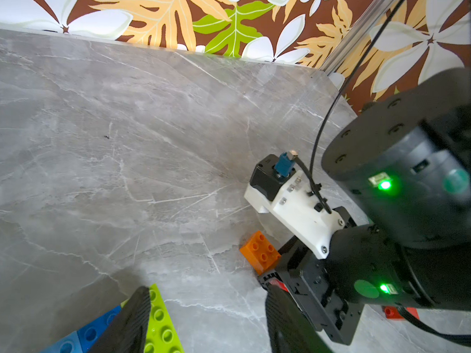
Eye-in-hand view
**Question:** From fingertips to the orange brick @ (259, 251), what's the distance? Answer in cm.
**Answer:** That's about 18.3 centimeters.

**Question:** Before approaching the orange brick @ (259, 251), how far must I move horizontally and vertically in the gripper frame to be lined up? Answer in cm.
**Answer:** It's 6.5 centimeters to the right and 10.5 centimeters down.

